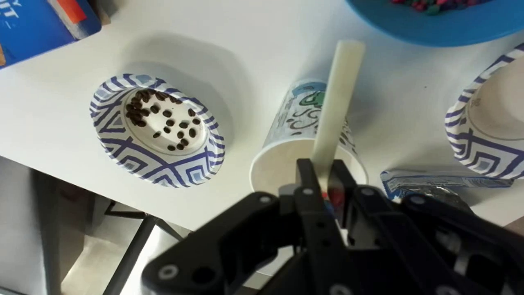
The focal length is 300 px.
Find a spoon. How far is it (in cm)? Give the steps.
Pixel: (335, 111)
Edges: (321, 111), (345, 118)
Apparent span = √((345 − 321)² + (118 − 111)²) = 25 px
Actual span ≈ 1.2 cm
Distance = focal length × actual span ÷ apparent span = 300 × 1.2 ÷ 25 = 14.4 cm
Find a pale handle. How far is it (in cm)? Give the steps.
Pixel: (343, 82)
Edges: (321, 112), (345, 118)
Apparent span = √((345 − 321)² + (118 − 112)²) = 25 px
Actual span ≈ 1.2 cm
Distance = focal length × actual span ÷ apparent span = 300 × 1.2 ÷ 25 = 14.4 cm
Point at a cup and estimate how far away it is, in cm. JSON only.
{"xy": [297, 121], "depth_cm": 22.3}
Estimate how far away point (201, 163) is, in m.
0.362
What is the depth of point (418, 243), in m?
0.089
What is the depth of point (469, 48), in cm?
25.3
